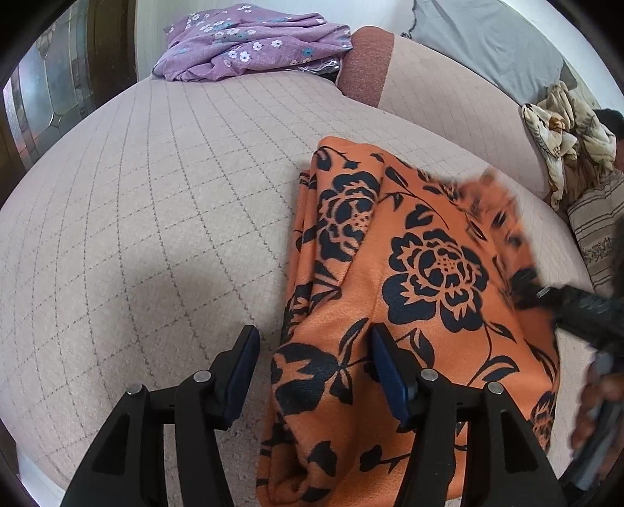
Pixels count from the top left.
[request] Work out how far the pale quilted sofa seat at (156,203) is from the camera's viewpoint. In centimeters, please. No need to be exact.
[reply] 16 cm
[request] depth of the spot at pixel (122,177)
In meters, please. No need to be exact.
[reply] 0.17 m
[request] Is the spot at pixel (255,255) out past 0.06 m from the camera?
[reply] yes
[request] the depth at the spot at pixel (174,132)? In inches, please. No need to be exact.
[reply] 9 in
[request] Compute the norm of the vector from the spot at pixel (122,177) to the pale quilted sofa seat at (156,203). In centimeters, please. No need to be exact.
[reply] 7 cm
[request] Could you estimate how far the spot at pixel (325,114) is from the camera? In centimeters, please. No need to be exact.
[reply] 31 cm
